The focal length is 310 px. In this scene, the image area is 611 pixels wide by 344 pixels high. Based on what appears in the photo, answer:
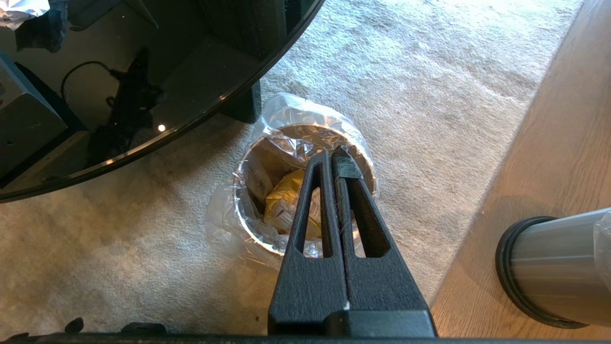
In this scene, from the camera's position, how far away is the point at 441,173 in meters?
0.715

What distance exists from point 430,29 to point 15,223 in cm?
117.2

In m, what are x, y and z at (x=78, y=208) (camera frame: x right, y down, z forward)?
(-0.544, 0.083, 0.710)

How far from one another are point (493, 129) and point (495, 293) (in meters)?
0.385

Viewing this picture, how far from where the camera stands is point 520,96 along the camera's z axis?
0.768 meters

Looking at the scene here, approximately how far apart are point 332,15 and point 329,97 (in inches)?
10.52

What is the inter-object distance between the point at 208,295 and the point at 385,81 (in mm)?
676

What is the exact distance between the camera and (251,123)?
774 millimetres

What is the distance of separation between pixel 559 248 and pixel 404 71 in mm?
524

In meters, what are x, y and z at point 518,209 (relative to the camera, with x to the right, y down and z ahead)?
(0.487, 0.083, 0.689)

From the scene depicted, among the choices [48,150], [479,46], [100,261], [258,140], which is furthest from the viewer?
[479,46]

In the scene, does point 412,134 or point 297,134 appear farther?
point 412,134

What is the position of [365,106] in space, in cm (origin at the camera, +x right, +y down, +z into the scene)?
(15.1, -17.2, 77.8)

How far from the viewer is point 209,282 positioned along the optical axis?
0.665 meters

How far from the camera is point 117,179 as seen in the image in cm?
73.3

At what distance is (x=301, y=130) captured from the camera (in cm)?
42.6

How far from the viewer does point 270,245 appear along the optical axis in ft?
1.359

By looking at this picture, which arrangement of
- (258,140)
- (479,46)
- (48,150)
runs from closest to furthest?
1. (48,150)
2. (258,140)
3. (479,46)

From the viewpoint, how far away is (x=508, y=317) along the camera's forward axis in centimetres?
62.9

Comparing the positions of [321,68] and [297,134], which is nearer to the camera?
[297,134]

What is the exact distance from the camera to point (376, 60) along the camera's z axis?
2.682 ft

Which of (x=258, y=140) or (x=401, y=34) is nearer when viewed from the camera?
(x=258, y=140)

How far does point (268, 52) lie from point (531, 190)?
2.283ft
